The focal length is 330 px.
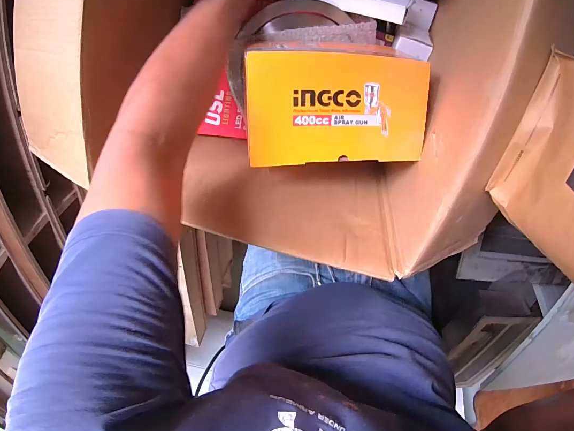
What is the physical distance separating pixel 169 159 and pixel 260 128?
121 millimetres

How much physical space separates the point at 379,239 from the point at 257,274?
0.23 metres

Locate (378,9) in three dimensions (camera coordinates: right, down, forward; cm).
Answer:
(12.0, -26.9, 35.7)

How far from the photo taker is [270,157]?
35.8cm

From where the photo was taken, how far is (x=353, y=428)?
18.7cm

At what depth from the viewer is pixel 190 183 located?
0.41 meters

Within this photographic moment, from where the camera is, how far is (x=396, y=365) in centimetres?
28.3

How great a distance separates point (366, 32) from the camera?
1.301ft

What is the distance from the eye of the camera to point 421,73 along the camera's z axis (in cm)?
33.5

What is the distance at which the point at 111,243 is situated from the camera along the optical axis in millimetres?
173

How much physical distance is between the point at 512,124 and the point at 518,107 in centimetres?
2.0

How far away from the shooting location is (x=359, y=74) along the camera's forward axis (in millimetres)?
329

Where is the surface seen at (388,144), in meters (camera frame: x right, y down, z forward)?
(0.122, -0.085, 0.374)

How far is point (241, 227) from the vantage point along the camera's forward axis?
365 mm

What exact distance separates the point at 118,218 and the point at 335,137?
25.2cm

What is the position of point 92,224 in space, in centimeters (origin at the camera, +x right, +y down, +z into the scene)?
(-12.2, 0.6, 18.0)

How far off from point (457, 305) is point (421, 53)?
1581 mm

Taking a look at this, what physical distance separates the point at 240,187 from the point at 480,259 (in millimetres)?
797
